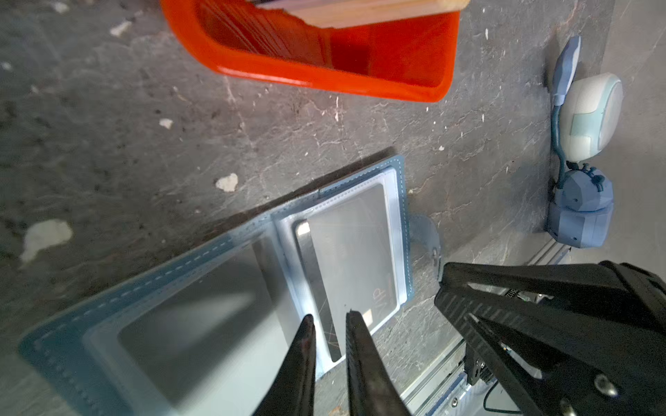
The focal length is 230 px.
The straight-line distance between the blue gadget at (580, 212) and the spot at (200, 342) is 442 millimeters.
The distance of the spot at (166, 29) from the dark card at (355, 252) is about 117 millimeters.
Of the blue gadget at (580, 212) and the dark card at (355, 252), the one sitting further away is the blue gadget.
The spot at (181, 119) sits 80 millimeters from the camera.
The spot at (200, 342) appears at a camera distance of 98 millimeters.
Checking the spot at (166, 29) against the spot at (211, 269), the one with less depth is the spot at (166, 29).
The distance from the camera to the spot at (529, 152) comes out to 264 millimeters.
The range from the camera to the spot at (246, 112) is 91 millimeters.
